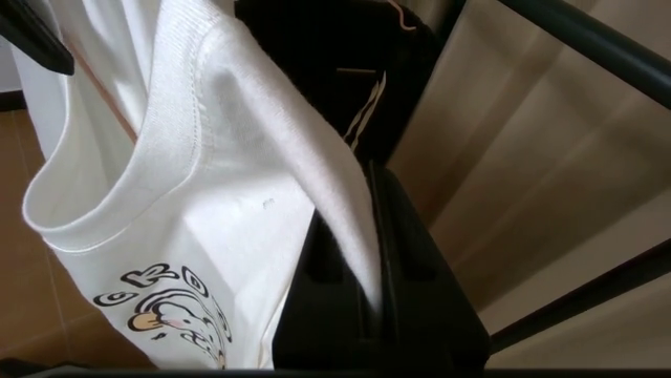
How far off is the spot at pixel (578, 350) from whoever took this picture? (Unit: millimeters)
About 557 millimeters.
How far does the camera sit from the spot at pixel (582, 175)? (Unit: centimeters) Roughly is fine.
About 44 centimeters.
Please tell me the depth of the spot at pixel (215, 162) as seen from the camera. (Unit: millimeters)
About 142 millimeters.
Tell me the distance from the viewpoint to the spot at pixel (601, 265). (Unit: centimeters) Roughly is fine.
About 44 centimeters.
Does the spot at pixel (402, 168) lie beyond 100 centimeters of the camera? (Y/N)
N.
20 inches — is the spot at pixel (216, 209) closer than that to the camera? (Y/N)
Y.
